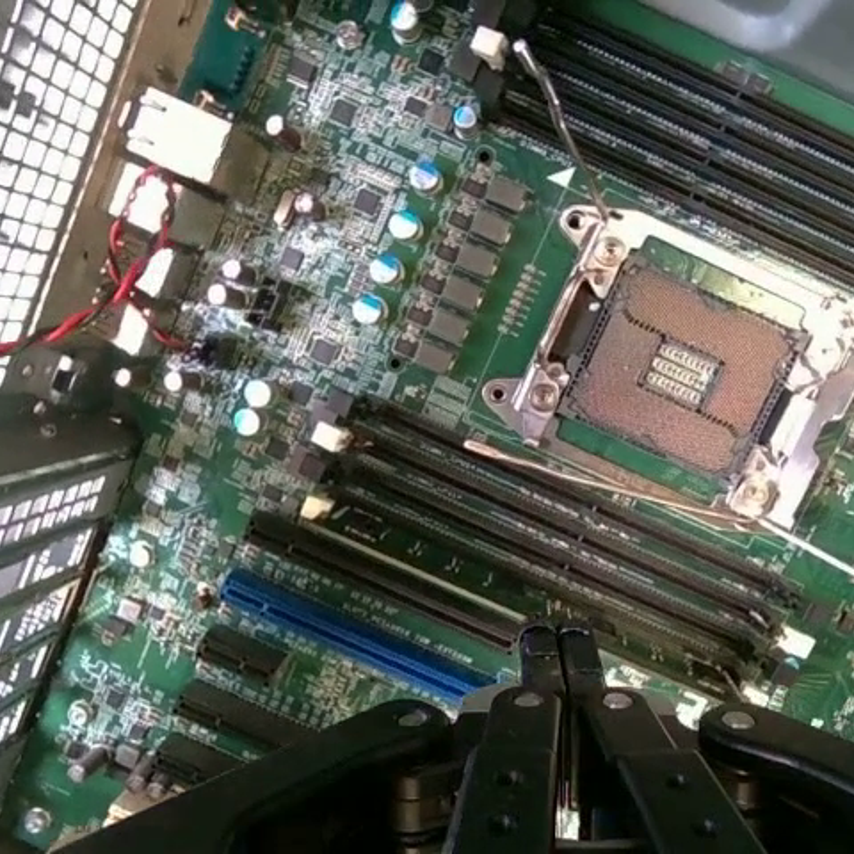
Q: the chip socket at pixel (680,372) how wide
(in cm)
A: 5.9cm
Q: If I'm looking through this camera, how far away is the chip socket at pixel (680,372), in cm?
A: 21.0cm
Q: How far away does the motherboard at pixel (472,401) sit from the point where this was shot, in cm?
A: 21.3cm
